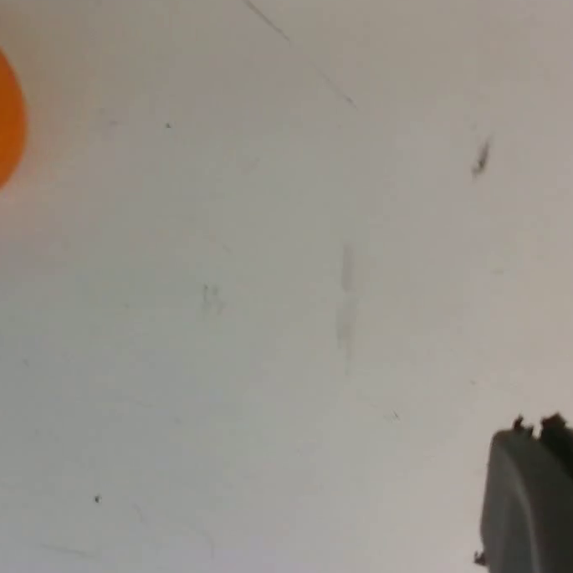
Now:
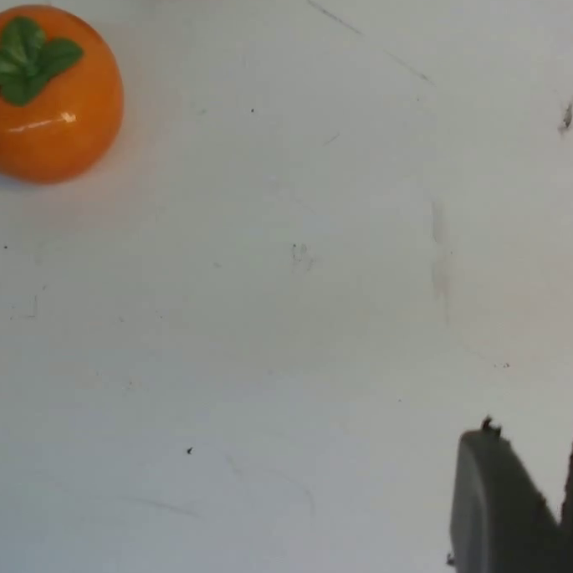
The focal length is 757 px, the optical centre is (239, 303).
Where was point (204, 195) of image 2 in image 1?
[113, 225]
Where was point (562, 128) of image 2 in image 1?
[475, 169]
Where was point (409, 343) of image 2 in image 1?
[312, 397]
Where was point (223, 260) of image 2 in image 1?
[133, 302]
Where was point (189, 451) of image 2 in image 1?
[98, 505]
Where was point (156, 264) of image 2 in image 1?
[63, 303]
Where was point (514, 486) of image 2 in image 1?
on the gripper
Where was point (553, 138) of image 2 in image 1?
[465, 180]
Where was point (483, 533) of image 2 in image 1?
on the gripper
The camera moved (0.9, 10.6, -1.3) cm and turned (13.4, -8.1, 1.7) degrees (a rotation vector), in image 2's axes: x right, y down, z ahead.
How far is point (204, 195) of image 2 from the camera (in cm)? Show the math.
In image 1: (113, 225)
Lens distortion: small
Corrected for the turn = (113, 225) rotated by (-13.4, 8.1, -1.7) degrees = (222, 405)
Disparity in y = 405 - 195 = 210 px
Pixels from centre = 405 - 303 = 102 px
Depth = (focal length * move down - pixels from centre * move ahead) / disparity = (757 * 10.6 - 102 * (-1.3)) / 210 = (8024.2 - (-132.6)) / 210 = 8156.8 / 210 = 38.8 cm
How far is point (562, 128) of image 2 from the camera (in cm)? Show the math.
In image 1: (475, 169)
Lens distortion: small
Corrected for the turn = (475, 169) rotated by (-13.4, 8.1, -1.7) degrees = (593, 336)
Disparity in y = 336 - 128 = 208 px
Pixels from centre = 336 - 303 = 33 px
Depth = (focal length * move down - pixels from centre * move ahead) / disparity = (757 * 10.6 - 33 * (-1.3)) / 208 = (8024.2 - (-42.9)) / 208 = 8067.1 / 208 = 38.8 cm
